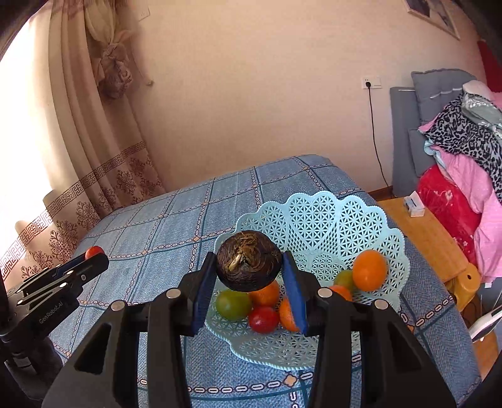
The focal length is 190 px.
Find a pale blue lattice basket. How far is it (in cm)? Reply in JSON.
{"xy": [325, 231], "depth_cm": 24.6}
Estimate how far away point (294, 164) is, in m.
0.492
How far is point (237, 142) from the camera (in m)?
1.128
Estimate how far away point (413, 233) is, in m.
0.661
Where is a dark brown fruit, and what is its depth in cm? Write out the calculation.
Position in the image: (250, 261)
Edges: (217, 261), (281, 261)
Apparent size = 281 − 217 = 64 px
True size ≈ 3.9 cm
Distance = focal length × true size / apparent size = 190 × 3.9 / 64 = 11.6 cm
